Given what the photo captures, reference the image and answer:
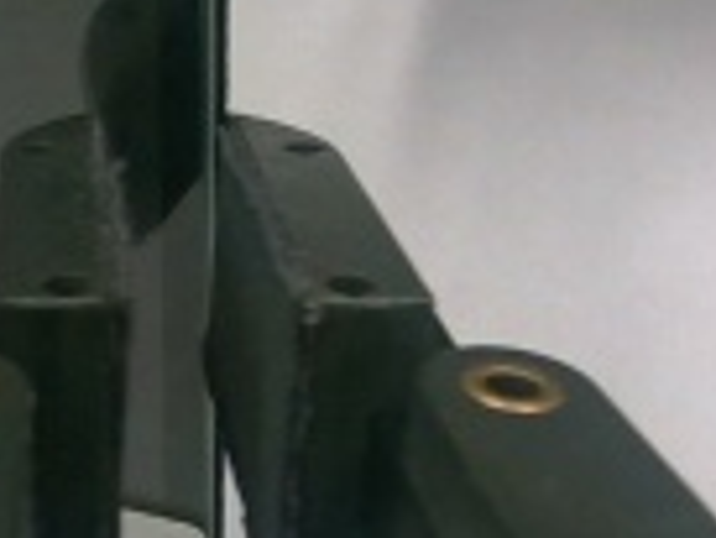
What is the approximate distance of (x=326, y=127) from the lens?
0.694 feet

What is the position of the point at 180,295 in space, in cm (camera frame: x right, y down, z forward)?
(-1.7, 0.3, 10.8)

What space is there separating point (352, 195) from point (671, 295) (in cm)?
10.4

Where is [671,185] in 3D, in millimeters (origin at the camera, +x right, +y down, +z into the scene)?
(50, -14, 205)

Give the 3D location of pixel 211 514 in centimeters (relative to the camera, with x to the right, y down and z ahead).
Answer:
(-1.7, 2.8, 13.0)

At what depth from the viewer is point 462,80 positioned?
21.9 cm

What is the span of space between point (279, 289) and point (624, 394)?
0.343 ft

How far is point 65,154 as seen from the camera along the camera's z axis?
0.317ft

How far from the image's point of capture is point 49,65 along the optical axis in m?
0.10

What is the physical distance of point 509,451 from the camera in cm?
7.4

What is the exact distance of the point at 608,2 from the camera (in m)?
0.23

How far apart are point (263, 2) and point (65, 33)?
0.464 ft

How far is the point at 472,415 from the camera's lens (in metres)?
0.08

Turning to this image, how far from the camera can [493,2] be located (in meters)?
0.23

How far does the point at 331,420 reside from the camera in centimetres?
8.6
